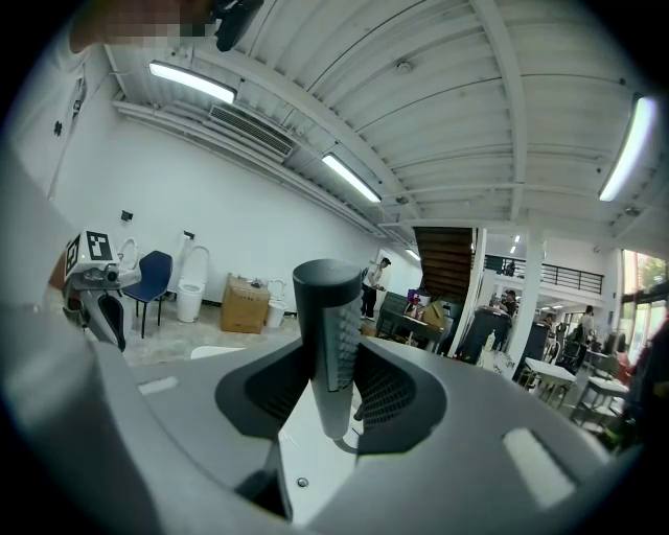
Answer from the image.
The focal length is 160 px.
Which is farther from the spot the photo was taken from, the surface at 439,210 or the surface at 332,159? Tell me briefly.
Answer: The surface at 439,210 sits farther back.
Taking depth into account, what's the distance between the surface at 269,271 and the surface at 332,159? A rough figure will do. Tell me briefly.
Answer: Somewhere around 226 centimetres.
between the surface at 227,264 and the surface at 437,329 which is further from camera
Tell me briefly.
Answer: It's the surface at 227,264.
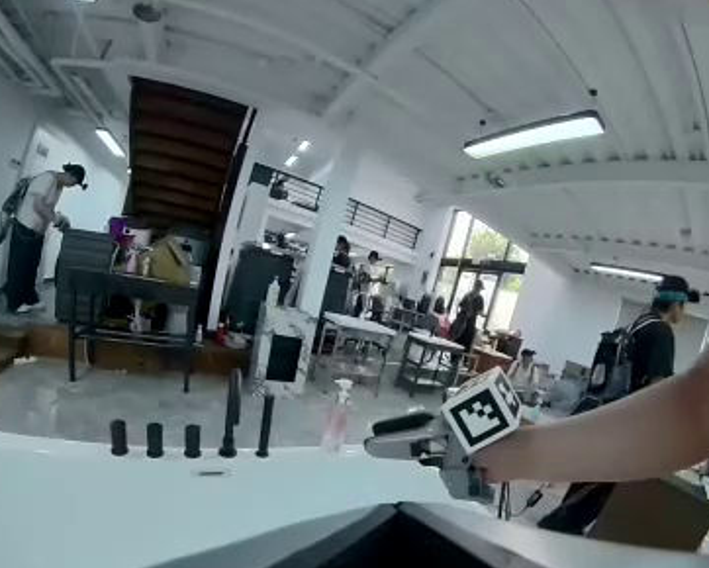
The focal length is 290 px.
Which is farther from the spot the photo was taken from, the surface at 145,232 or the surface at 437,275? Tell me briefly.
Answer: The surface at 437,275 sits farther back.
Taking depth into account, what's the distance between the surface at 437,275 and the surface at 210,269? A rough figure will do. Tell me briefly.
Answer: Somewhere around 426 centimetres.
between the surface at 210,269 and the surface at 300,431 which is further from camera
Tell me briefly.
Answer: It's the surface at 210,269.
